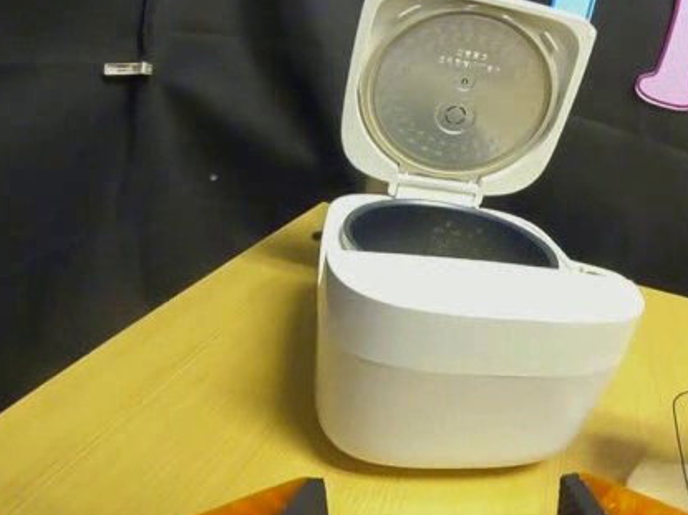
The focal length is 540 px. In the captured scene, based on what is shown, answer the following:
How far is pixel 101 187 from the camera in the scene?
93.5 cm

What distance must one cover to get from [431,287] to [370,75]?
0.298m

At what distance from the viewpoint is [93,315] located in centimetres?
100.0

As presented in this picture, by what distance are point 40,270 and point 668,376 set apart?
1.003m

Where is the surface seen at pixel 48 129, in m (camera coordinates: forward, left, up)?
(0.777, 0.510, 0.235)

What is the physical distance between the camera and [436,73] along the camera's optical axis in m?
0.512

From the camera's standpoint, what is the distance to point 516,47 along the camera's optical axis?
0.480 m

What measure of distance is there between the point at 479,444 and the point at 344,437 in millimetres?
102

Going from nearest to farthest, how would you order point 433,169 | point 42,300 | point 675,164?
point 433,169 < point 675,164 < point 42,300

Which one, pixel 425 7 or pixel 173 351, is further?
pixel 173 351

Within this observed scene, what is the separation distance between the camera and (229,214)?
1.056m

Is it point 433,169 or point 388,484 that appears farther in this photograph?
point 433,169

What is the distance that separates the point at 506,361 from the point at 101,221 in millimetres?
877

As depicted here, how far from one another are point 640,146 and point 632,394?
0.520m

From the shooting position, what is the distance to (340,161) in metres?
0.981

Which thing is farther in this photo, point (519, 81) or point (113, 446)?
point (519, 81)

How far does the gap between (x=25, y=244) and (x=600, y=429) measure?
0.906m

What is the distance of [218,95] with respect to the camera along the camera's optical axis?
0.951 m

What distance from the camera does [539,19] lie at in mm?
452

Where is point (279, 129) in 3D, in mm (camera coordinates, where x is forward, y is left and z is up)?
(972, 128, 271)

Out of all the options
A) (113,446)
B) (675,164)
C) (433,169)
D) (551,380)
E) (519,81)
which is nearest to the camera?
(551,380)

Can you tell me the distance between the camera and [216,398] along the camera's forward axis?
0.462 metres

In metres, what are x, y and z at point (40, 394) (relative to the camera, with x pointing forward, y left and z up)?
(0.413, 0.283, -0.140)
